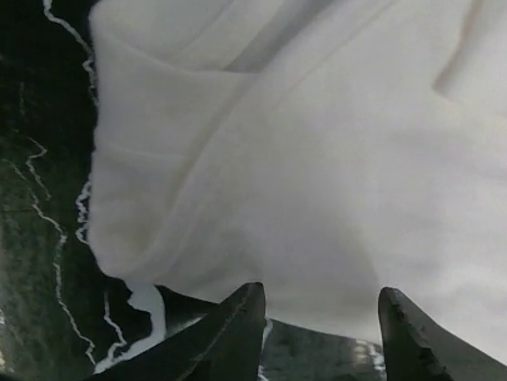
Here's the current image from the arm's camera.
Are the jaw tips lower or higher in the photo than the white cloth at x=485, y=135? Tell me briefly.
The jaw tips are lower in the photo.

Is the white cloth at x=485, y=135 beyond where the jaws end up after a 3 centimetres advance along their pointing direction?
Yes

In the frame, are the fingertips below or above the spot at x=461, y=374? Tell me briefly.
In the frame, the fingertips are above the spot at x=461, y=374.

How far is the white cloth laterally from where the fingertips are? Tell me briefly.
5.4 centimetres right or so.

